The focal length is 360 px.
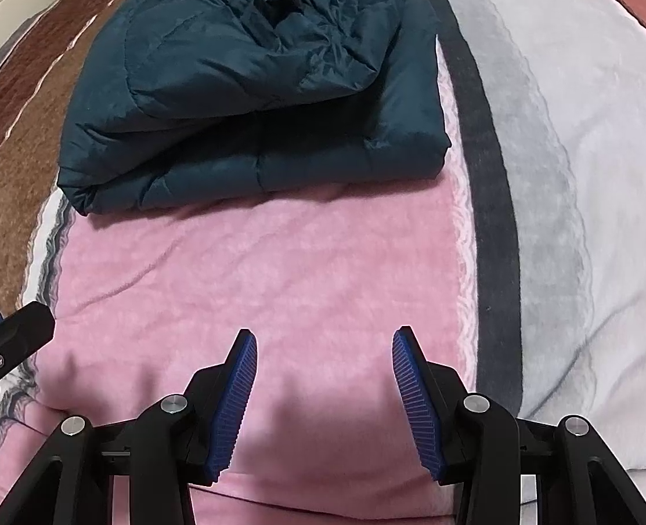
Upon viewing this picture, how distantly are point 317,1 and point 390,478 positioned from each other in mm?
313

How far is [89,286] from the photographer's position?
9.55 inches

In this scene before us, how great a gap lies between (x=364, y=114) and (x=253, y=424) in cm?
19.0

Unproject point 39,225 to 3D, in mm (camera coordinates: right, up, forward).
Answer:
(-296, 36, 280)

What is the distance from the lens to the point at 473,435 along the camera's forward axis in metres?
0.069

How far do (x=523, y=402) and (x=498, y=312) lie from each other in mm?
55

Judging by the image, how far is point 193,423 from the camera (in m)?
0.075

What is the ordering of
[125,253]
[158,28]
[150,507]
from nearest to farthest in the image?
[150,507] → [158,28] → [125,253]

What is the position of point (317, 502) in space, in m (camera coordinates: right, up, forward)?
(-0.003, -0.141, 0.173)

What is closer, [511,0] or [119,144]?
[119,144]

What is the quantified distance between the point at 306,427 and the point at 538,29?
0.413m

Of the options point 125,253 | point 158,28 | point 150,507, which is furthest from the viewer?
point 125,253

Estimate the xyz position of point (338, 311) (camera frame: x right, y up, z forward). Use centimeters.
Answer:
(0.9, -2.9, 20.6)

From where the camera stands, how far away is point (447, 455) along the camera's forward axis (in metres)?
0.066

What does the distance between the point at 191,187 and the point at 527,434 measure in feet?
0.726

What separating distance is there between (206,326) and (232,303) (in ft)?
0.075

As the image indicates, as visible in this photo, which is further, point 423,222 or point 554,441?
point 423,222

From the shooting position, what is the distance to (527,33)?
0.257m

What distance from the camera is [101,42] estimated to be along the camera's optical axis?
0.200 metres

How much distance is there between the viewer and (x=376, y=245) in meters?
0.214

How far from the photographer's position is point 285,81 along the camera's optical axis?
15.2 cm

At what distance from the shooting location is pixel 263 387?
19.7 cm
